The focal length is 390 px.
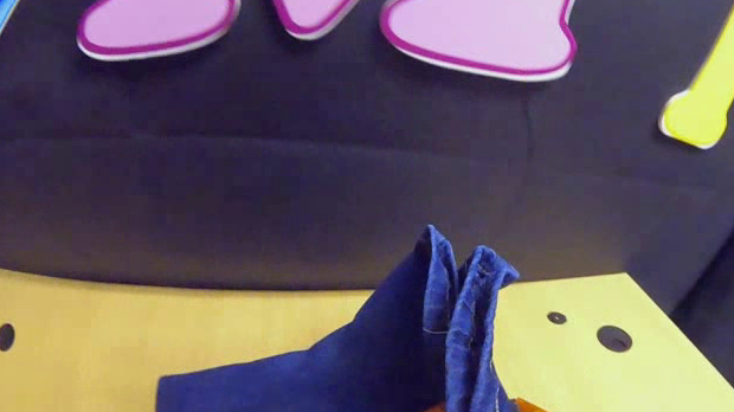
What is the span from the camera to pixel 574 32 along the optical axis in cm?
25.4

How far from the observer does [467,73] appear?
283 mm

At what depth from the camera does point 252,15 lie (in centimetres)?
24.3

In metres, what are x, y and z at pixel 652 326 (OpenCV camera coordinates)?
(0.416, 0.208, 0.420)

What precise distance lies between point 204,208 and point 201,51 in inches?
7.06

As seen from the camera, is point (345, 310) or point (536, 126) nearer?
point (536, 126)

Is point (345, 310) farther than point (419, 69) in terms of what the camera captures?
Yes

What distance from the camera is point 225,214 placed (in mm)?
379

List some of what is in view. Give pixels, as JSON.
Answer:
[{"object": "table", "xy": [73, 354]}]

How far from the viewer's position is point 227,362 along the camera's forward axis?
1.361ft

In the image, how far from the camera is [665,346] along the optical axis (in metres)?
0.382

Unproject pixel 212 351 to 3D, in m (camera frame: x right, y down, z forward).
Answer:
(-0.212, 0.196, 0.427)

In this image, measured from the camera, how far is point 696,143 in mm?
334

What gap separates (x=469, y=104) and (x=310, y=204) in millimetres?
184

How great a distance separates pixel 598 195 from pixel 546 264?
0.473ft

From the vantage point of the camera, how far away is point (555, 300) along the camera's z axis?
477 mm

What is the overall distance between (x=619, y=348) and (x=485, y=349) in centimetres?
43.8
